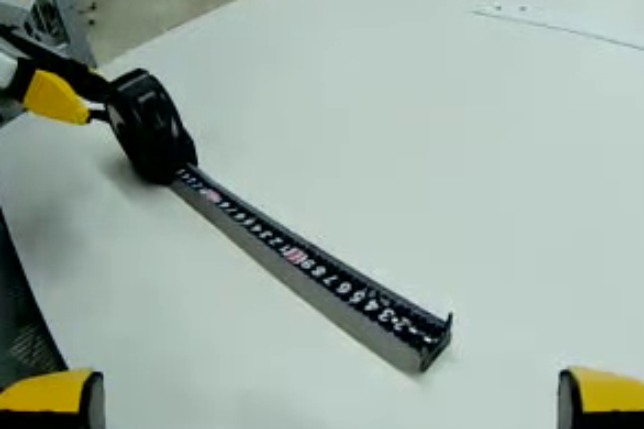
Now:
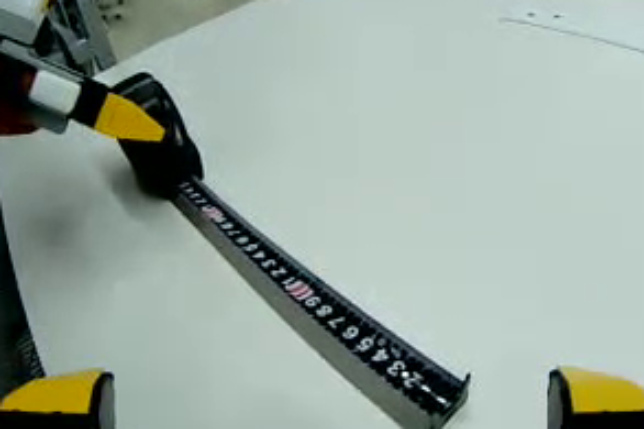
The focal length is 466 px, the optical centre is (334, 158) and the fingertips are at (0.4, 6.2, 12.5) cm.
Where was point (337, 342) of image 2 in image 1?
[333, 296]
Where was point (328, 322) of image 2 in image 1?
[323, 280]
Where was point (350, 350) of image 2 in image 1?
[345, 303]
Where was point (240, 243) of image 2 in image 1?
[238, 218]
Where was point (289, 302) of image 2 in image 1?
[288, 267]
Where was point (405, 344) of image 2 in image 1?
[393, 294]
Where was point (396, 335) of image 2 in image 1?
[386, 288]
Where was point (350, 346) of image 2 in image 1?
[345, 299]
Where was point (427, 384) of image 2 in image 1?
[414, 327]
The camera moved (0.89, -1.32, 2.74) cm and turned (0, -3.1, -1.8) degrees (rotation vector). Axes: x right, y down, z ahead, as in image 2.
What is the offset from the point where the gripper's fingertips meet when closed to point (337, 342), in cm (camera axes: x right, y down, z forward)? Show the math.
Match in image 1: (333, 296)
Lens distortion: too large to triangulate
Estimated depth: about 20.6 cm
Right of the camera: about 0.1 cm
Down from the camera: about 8.6 cm
From the fingertips = (right, down, depth) - fingertips = (0.1, 8.6, 20.6) - (0.4, 6.2, 12.5) = (-0.3, 2.4, 8.1) cm
Is that point where the fingertips would close? no
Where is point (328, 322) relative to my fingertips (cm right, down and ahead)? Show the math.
Match in image 1: (323, 280)
Lens distortion: too large to triangulate
Estimated depth: about 21.8 cm
Right of the camera: about -0.3 cm
Down from the camera: about 8.0 cm
From the fingertips = (right, down, depth) - fingertips = (-0.3, 8.0, 21.8) - (0.4, 6.2, 12.5) = (-0.7, 1.8, 9.3) cm
Is that point where the fingertips would close? no
